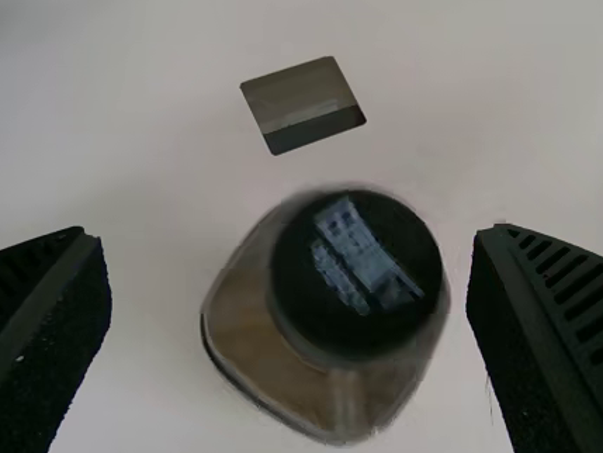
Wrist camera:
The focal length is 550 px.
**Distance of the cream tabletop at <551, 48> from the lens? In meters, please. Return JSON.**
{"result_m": 0.351}

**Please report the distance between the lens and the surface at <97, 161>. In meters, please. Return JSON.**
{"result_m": 0.299}

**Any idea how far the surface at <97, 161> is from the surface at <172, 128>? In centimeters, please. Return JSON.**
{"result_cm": 4.3}

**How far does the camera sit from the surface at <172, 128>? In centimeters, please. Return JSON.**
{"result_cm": 30.9}

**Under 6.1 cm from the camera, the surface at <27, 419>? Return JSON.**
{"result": false}

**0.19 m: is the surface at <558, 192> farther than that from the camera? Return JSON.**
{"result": true}

